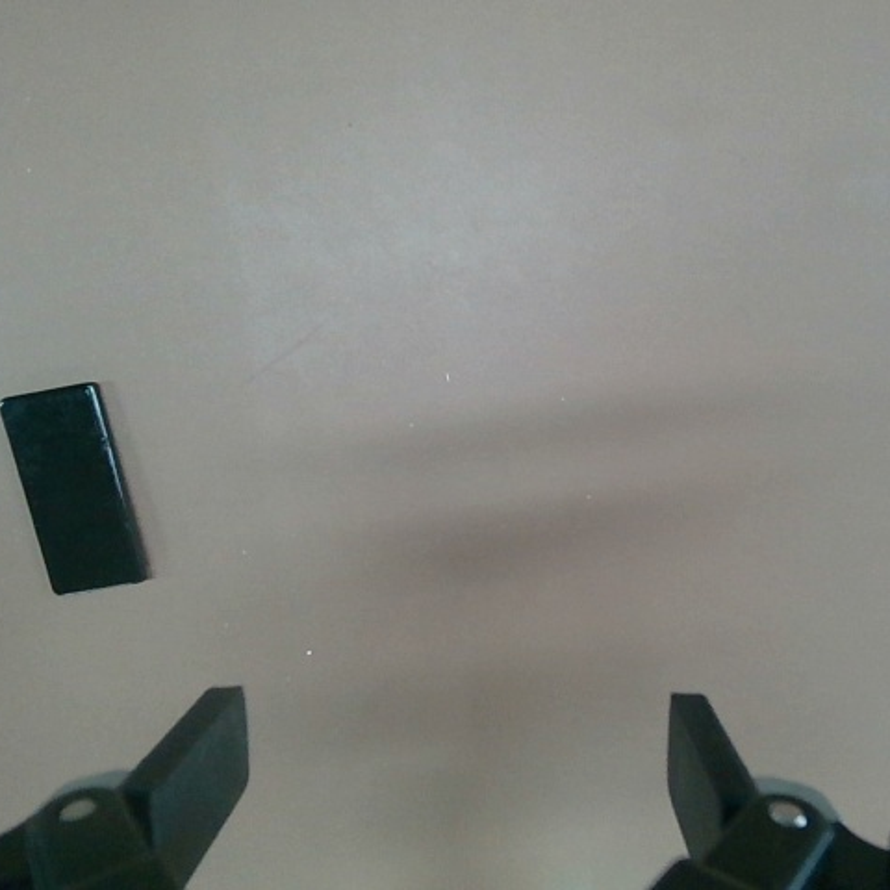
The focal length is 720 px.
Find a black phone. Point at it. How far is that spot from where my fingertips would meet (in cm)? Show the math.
Where the fingertips would meet: pixel (465, 709), depth ≈ 16.4 cm
Black phone: pixel (56, 427), depth ≈ 53.9 cm
Ahead = object depth - fingertip depth = 53.9 - 16.4 = 37.5 cm
Right of the fingertips ≈ -33.4 cm
Down from the fingertips ≈ -7.5 cm
Distance = sqrt(ahead^2 + right^2 + down^2) = sqrt(37.5^2 + (-33.4)^2 + (-7.5)^2) = 50.8 cm
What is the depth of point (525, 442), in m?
0.56
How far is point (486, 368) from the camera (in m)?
0.55
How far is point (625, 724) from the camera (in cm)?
59.9
